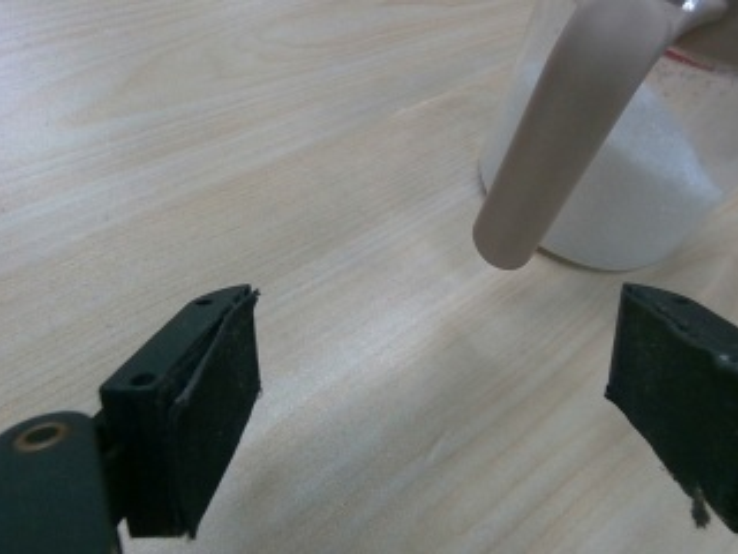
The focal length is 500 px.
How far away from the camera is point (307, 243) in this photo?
0.159 metres

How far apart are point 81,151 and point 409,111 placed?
119 millimetres

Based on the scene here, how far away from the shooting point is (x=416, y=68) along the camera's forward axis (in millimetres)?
221

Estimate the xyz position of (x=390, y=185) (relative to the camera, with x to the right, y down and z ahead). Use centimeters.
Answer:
(0.8, -3.2, 17.8)

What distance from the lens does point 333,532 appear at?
0.371 ft

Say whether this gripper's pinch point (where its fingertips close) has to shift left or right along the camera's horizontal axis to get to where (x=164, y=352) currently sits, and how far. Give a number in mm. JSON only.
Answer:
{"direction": "left", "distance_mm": 45}

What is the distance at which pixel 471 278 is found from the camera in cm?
15.8

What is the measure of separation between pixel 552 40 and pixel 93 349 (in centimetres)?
14.4

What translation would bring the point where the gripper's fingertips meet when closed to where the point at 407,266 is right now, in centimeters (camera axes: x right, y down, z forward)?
(-0.4, -1.0, 4.7)

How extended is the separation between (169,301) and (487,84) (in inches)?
6.44

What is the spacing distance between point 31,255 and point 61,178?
0.030 meters

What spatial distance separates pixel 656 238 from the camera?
152 mm

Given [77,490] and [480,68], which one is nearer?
[77,490]

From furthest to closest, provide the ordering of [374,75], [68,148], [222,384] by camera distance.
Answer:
[374,75]
[68,148]
[222,384]

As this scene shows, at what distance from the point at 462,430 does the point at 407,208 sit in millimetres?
77

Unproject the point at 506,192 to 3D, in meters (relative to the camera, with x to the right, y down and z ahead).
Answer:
(0.033, -0.020, 0.119)

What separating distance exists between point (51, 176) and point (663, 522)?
20.2 centimetres

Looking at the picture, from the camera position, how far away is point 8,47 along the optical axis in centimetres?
19.5

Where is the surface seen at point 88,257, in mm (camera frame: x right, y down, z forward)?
(-80, -6, 147)

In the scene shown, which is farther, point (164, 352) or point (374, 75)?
point (374, 75)

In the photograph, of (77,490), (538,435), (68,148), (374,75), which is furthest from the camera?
(374,75)

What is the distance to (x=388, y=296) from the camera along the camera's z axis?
151 millimetres

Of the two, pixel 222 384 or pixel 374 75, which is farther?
pixel 374 75

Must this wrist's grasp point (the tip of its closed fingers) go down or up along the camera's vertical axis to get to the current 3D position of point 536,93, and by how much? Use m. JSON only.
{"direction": "up", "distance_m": 0.045}

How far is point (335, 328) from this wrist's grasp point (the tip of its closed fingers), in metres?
0.042

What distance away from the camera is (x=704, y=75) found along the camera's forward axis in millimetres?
106

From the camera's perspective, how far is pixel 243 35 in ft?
0.719
